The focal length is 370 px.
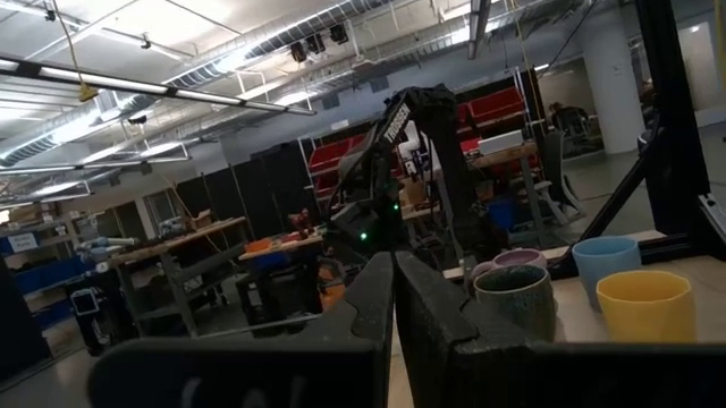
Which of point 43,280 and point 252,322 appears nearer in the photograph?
point 252,322

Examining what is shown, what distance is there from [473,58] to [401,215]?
4.869 metres

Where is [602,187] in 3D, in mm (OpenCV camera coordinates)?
(2379, -198, 3652)

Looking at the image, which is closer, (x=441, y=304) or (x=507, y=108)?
(x=441, y=304)

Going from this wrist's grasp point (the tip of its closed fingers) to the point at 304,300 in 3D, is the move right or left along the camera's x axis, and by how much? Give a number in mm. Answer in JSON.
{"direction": "left", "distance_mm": 504}

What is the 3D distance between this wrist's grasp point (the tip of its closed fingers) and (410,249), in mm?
485

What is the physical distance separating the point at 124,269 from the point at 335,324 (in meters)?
4.047

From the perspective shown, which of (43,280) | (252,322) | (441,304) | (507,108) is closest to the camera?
(441,304)

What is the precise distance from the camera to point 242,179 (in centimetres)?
436.1

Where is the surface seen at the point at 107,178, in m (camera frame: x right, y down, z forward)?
(-3.522, -0.394, 4.969)

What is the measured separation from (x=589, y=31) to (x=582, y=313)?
5143 millimetres

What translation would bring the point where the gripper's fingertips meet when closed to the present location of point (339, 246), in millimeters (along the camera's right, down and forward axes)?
(-47, 37, 415)

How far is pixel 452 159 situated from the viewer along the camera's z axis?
71.2 centimetres

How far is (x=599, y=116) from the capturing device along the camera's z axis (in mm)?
4547

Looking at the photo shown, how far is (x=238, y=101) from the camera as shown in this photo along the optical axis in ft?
14.707

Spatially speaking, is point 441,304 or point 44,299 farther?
point 44,299

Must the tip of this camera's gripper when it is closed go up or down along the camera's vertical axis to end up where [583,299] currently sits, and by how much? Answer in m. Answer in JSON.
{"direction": "down", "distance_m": 0.138}

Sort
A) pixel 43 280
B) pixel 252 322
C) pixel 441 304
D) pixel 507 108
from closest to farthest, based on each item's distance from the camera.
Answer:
pixel 441 304 → pixel 252 322 → pixel 507 108 → pixel 43 280

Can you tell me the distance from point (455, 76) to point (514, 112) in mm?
1610

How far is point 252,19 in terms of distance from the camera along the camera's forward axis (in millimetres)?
3692

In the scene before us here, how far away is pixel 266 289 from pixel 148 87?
6.747 feet

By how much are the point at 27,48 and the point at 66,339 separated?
10.320 feet

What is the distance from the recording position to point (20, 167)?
4.730 m

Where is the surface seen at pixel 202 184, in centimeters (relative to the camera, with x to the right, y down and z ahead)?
(-200.1, -28.5, 450.4)

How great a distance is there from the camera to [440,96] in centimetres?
66.4

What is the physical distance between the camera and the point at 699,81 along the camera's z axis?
3953mm

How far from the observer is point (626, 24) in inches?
172.09
